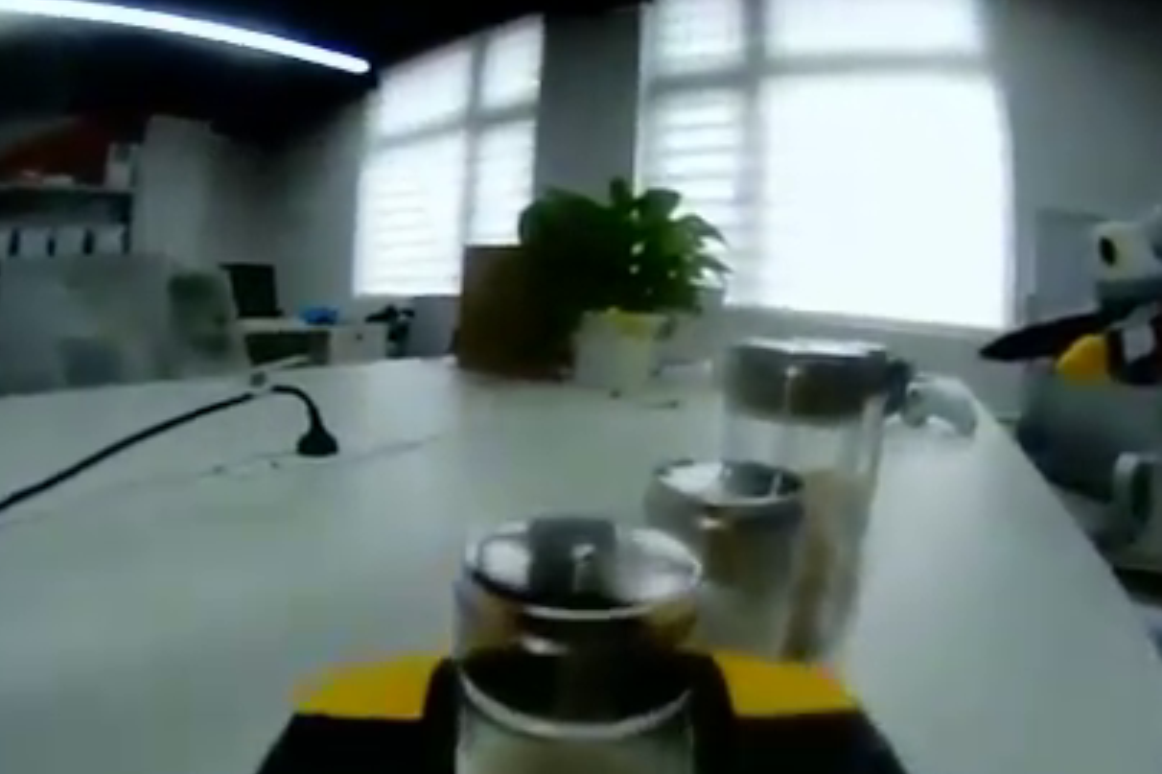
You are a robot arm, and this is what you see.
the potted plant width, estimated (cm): 32.1
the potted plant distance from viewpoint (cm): 101.7
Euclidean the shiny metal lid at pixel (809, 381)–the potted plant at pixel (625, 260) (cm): 84.7
